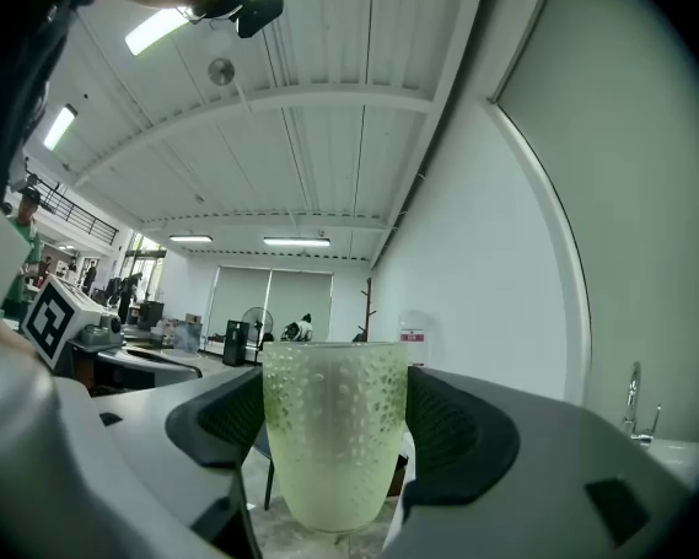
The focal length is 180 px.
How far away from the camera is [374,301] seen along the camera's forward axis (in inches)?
175.47

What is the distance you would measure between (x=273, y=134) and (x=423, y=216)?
1.762 m

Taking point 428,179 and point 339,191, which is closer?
point 428,179

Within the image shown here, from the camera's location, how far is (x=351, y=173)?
2.033 m

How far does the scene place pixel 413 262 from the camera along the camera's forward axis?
2.104m

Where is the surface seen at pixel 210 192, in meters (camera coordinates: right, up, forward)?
(-2.081, 1.320, 2.224)

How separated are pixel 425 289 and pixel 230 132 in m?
2.514

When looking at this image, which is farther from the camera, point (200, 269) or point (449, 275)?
point (200, 269)

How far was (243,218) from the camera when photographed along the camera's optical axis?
2.836m

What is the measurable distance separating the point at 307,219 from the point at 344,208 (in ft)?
2.100

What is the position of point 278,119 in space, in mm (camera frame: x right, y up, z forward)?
(-640, 1479, 1321)

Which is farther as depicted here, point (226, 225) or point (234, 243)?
point (234, 243)

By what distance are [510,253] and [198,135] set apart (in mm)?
2810

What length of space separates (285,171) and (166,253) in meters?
5.517

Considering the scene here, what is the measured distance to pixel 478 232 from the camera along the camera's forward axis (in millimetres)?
977

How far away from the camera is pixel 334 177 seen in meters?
2.102

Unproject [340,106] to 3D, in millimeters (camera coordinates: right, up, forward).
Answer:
(-54, 1464, 1224)

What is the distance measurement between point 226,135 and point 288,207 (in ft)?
4.451

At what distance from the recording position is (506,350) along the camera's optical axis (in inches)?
27.07

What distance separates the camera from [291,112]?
4.146 feet

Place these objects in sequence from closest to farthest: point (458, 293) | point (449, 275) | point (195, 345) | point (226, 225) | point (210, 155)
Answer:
point (458, 293), point (449, 275), point (210, 155), point (226, 225), point (195, 345)

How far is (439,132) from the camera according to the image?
1.378m

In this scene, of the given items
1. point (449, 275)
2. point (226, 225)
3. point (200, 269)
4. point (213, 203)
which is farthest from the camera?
point (200, 269)
